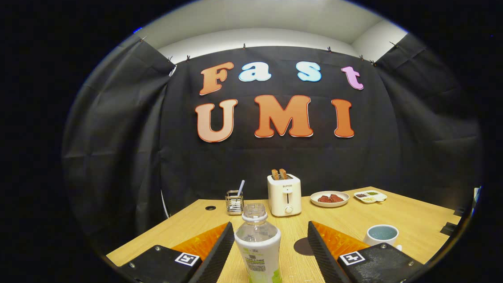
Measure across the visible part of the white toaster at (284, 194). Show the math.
Actual span ≈ 11.9 cm
Endpoints: (268, 196), (301, 193)
Span in the image = √((301 - 268)² + (196 - 193)²) = 33 px
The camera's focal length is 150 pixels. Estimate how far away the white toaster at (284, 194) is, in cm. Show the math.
Distance from the camera = focal length · actual span / span in the image = 150 · 11.9 / 33 = 54.1 cm
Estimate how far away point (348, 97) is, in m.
0.81
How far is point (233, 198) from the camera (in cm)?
55.4
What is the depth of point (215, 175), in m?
0.80
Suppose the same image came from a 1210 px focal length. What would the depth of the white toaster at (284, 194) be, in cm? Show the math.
Distance from the camera = focal length · actual span / span in the image = 1210 · 11.9 / 33 = 436.3 cm
